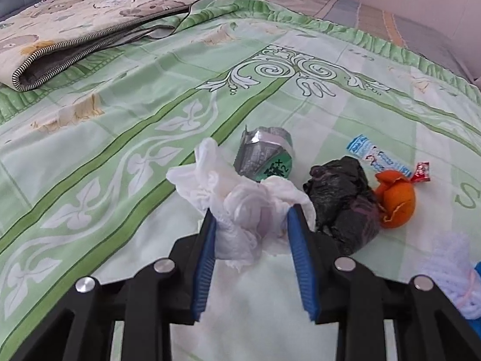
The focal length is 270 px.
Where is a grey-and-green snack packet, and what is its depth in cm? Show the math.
Pixel: (265, 153)
Endpoints: (237, 153), (293, 155)
Size in the image = sqrt((293 - 237)^2 + (155 - 153)^2) = 56 px
True size: about 5.4 cm
Depth = focal length * true size / size in the image = 270 * 5.4 / 56 = 26.0 cm
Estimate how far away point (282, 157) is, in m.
0.25
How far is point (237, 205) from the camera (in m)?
0.12
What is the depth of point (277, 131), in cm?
26.3
